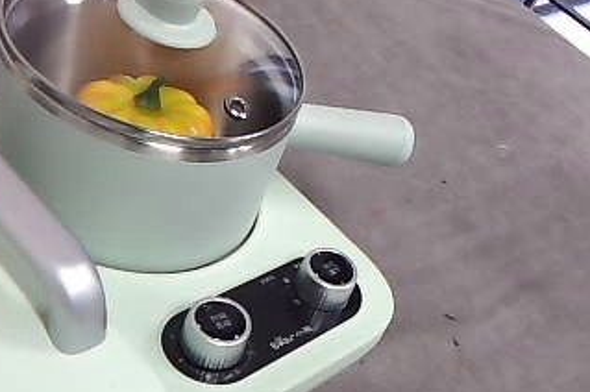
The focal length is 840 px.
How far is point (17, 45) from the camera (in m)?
0.405
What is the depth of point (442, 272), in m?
0.632
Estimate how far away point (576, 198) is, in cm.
76.8
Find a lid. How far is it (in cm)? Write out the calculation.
Position in the image: (82, 19)
Opposite edges: (2, 57), (296, 57)
Span in the image = 296 - 2 = 294 px
Physical span: about 15.6 cm
Depth = focal length * physical span / span in the image = 840 * 15.6 / 294 = 44.6 cm
